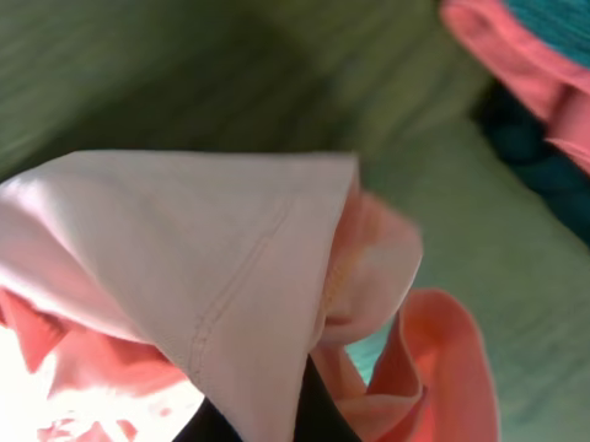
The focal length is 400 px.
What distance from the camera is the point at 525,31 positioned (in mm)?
183

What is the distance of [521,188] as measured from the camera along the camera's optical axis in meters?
0.215

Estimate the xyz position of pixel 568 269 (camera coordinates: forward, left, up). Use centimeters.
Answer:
(22.4, -14.7, -2.6)

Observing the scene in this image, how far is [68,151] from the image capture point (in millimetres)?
194

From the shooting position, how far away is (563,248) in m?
0.222

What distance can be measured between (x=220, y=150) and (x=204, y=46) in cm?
5.1

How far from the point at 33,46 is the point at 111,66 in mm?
39

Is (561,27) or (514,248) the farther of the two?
(514,248)

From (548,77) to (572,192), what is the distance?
5.5 centimetres

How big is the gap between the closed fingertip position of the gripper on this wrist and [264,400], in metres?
0.031

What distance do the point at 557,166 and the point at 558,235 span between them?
47 mm

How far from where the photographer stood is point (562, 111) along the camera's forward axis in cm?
18.6

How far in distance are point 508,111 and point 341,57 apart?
85mm

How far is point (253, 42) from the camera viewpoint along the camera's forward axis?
19.3cm

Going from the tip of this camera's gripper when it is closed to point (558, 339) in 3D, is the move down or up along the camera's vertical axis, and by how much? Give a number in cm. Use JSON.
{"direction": "down", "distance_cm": 3.2}

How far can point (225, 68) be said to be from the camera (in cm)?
19.3

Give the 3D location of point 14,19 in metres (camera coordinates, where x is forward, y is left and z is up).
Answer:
(0.182, 0.136, 0.098)

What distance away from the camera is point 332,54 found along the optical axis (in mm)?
197

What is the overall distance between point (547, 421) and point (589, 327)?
2.38 inches

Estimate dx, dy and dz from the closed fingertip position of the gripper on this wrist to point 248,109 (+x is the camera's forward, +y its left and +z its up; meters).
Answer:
(0.103, 0.017, 0.090)

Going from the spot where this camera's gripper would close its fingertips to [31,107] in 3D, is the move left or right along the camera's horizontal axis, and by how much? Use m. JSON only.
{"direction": "left", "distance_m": 0.125}

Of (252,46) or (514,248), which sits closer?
(252,46)

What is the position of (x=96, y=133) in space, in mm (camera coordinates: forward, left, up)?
(193, 100, 44)

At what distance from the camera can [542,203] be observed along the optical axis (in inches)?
8.55

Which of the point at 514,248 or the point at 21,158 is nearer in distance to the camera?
the point at 21,158
